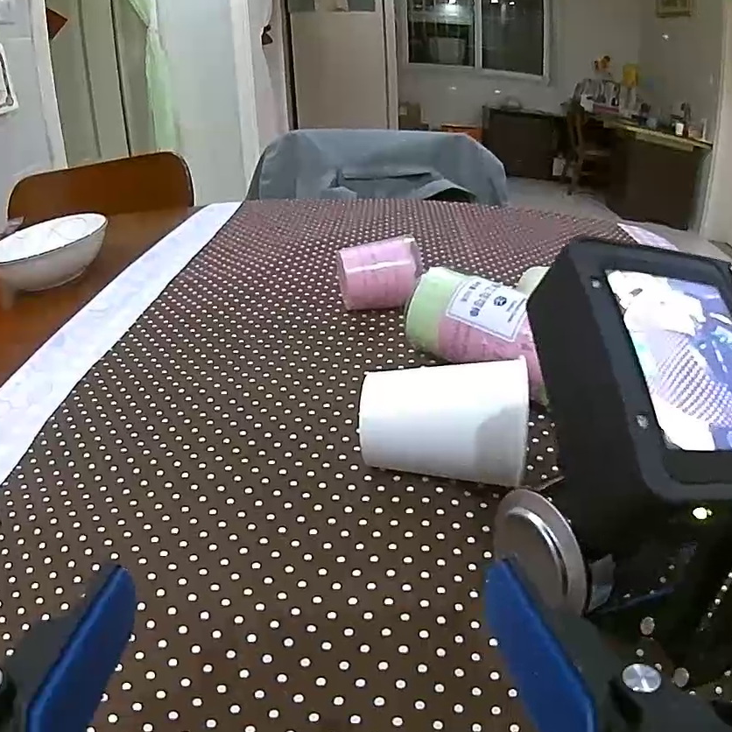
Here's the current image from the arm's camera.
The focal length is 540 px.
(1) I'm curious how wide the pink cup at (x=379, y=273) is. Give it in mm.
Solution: 70 mm
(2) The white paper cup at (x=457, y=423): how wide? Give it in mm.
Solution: 57 mm
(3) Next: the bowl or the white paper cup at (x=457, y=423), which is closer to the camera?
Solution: The white paper cup
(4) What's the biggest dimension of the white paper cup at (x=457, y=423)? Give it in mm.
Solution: 85 mm
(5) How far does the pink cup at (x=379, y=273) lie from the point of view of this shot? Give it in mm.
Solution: 432 mm
